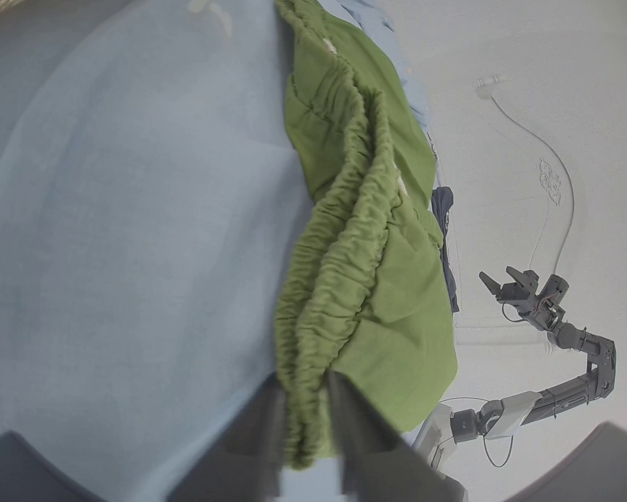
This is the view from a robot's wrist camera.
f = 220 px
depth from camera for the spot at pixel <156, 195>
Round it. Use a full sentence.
The depth at the spot at pixel <156, 195> is 6 centimetres.
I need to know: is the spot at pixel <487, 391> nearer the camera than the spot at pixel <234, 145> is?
No.
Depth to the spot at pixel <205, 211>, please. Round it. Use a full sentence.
The distance between the camera and the spot at pixel <205, 211> comes out to 7 centimetres.
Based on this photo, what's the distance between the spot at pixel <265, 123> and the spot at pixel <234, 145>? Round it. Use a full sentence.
The 3D distance between the spot at pixel <265, 123> and the spot at pixel <234, 145> comes to 3 centimetres.
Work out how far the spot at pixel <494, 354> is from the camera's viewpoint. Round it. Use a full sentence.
From the lens, the spot at pixel <494, 354> is about 67 centimetres away.
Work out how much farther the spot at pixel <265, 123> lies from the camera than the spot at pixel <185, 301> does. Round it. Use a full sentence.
From the camera, the spot at pixel <265, 123> is more distant than the spot at pixel <185, 301> by 4 centimetres.
